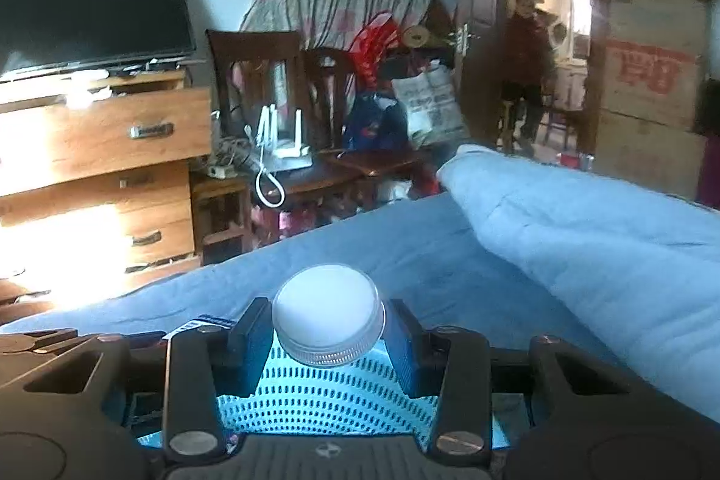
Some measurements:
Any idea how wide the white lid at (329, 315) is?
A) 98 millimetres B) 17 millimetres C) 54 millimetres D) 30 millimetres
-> D) 30 millimetres
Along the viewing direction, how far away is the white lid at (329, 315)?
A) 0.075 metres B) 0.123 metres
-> B) 0.123 metres
